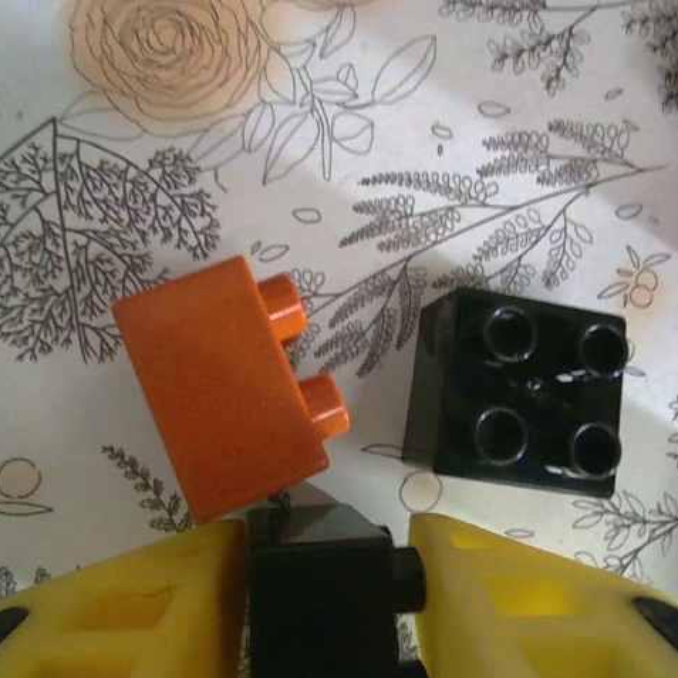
If the arm carries something sideways from the orange brick @ x=222, y=391 to the four-stud black brick @ x=522, y=391, which direction does it move across the picture, right or left? Answer: right
Camera's view: is leftward or rightward the way to push the orange brick @ x=222, y=391 so it ends up touching the four-stud black brick @ x=522, y=391? Answer: rightward
